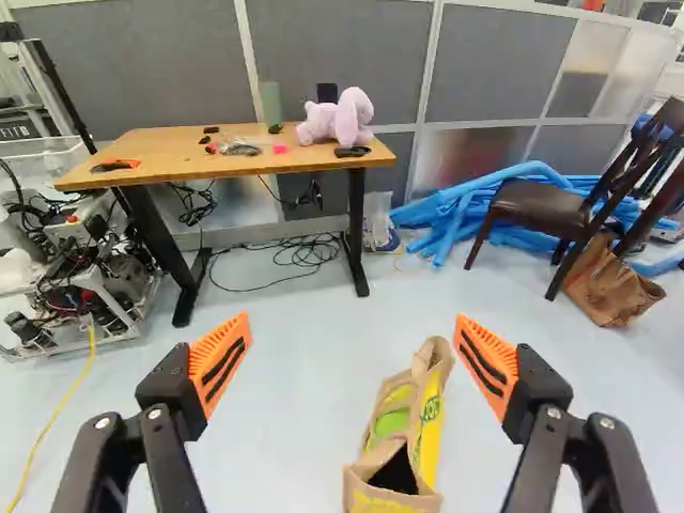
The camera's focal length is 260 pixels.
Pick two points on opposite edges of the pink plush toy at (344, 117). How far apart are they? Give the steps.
True size ~ 23.5 cm
Opposite edges: (306, 117), (372, 117)
Size in the image = 372 - 306 = 66 px
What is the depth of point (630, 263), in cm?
148.7
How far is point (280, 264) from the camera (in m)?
1.514
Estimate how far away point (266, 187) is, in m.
1.479
